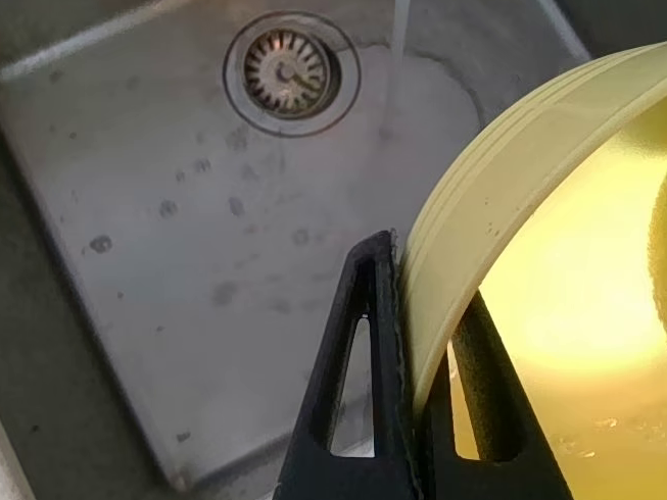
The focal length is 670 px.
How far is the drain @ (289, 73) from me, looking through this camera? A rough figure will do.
58 centimeters
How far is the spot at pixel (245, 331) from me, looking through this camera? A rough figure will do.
52 centimeters
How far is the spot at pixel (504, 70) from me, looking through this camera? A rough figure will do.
58 centimeters
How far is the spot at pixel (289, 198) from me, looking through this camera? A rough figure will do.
55 centimeters
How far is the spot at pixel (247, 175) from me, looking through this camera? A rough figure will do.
55 centimeters
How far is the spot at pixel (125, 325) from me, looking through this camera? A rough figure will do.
52 centimeters
